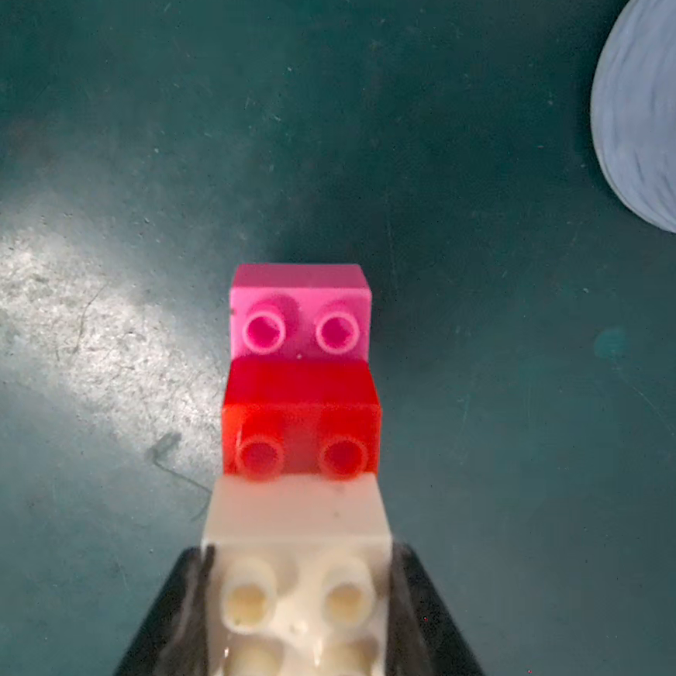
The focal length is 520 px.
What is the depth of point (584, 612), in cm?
26.7
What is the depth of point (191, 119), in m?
0.203
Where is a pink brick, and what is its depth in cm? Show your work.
Position in the image: (299, 307)
Edge pixels: (230, 312), (370, 312)
Size in pixels = 370 - 230 = 140 px
True size ≈ 3.0 cm
Depth = focal length * true size / size in pixels = 520 * 3.0 / 140 = 11.1 cm
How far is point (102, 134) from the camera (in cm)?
20.4
